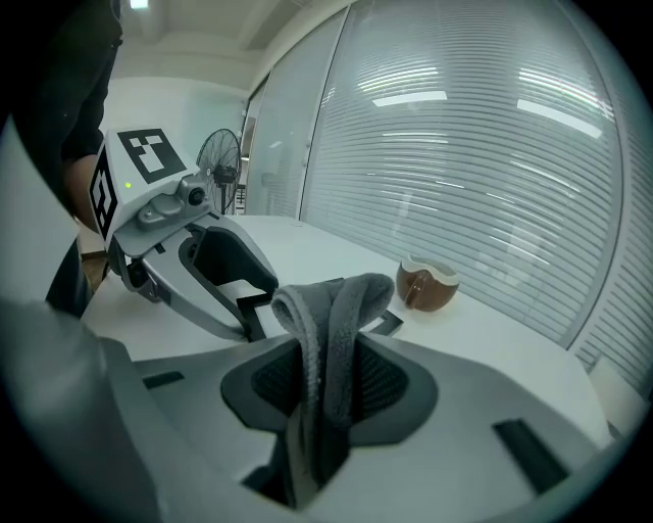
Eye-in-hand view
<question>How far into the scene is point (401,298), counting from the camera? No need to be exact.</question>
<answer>24 cm</answer>
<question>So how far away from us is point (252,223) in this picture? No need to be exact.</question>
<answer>52 cm</answer>
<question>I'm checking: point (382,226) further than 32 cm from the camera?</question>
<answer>yes</answer>
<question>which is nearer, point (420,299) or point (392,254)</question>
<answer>point (420,299)</answer>
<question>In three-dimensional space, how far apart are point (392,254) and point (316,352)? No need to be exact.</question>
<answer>43 cm</answer>
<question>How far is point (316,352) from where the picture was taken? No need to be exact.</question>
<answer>7 cm</answer>
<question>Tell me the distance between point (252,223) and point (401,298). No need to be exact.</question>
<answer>53 cm</answer>
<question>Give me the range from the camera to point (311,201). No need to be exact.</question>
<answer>68 cm</answer>
